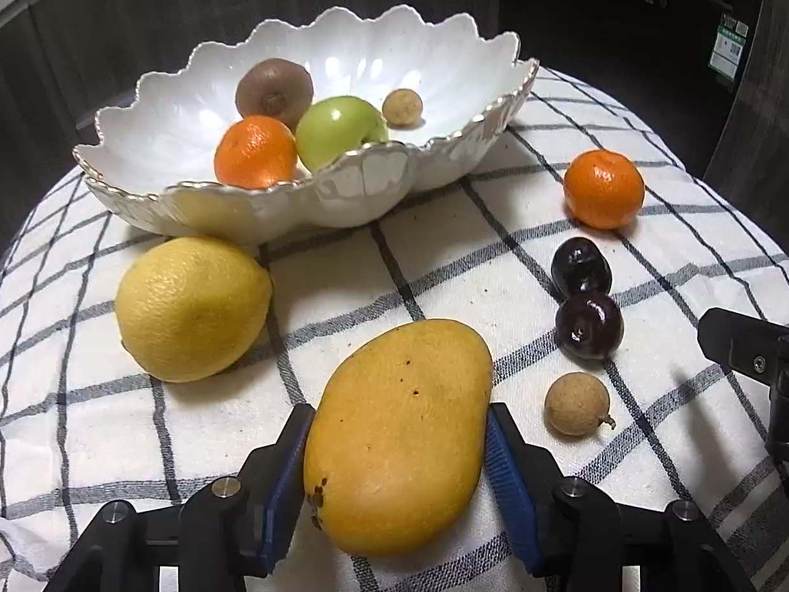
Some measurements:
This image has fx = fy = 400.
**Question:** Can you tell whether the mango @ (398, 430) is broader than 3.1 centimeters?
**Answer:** Yes

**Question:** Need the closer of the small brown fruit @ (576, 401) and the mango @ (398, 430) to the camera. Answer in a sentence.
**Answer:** The mango is the nearer one.

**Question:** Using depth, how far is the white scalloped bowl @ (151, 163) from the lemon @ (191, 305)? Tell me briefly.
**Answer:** ~17.0 centimeters

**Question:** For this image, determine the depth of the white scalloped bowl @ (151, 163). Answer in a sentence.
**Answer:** I'd say 21.5 centimeters.

